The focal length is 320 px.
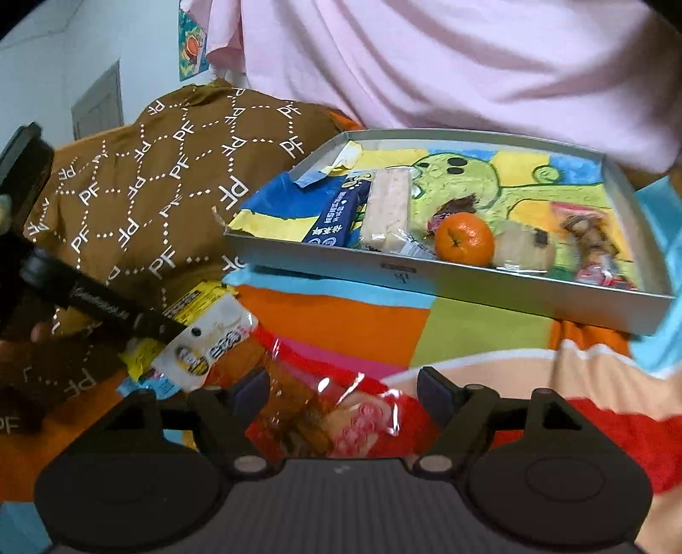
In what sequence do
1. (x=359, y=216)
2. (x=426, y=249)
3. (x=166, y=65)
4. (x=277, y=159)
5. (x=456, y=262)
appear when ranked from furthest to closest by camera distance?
(x=166, y=65) > (x=277, y=159) > (x=359, y=216) > (x=426, y=249) > (x=456, y=262)

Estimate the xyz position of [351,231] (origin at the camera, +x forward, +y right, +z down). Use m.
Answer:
(0.273, 0.007, -0.057)

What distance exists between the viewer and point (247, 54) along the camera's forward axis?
436mm

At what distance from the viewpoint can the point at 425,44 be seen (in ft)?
1.107

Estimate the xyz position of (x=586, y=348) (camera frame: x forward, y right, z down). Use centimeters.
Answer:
(14.6, 14.5, 3.1)

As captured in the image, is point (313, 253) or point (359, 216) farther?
point (359, 216)

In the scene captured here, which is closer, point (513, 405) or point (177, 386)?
point (513, 405)

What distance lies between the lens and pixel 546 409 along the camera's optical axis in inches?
2.93

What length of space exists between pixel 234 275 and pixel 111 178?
25.7 cm

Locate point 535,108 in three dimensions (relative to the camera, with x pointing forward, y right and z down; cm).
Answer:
(29.8, 24.7, -24.2)

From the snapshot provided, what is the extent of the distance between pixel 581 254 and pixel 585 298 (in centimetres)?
5.0

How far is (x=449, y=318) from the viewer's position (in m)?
0.186

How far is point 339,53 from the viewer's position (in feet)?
1.226

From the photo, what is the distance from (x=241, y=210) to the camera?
0.287m

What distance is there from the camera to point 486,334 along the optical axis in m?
0.173

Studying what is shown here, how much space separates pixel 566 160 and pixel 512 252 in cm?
22.4

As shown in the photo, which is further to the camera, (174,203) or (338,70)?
(338,70)

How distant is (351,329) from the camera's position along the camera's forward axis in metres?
0.206

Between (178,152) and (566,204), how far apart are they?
1.456ft

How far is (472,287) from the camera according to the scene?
17.7 cm

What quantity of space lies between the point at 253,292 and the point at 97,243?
8.93 inches

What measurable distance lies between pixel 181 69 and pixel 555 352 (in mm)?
1012

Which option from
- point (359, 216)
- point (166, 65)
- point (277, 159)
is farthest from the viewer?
point (166, 65)
